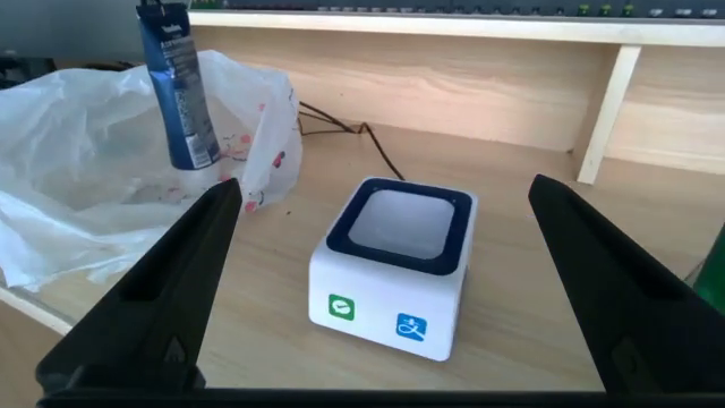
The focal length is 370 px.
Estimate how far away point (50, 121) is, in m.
0.357
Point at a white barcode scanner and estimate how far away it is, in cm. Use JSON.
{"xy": [394, 270], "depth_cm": 22.8}
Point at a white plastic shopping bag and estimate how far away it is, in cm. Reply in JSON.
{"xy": [102, 193], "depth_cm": 41.5}
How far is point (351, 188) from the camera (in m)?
0.453
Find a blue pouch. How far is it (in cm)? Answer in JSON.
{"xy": [179, 85], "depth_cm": 39.1}
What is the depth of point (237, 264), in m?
0.325
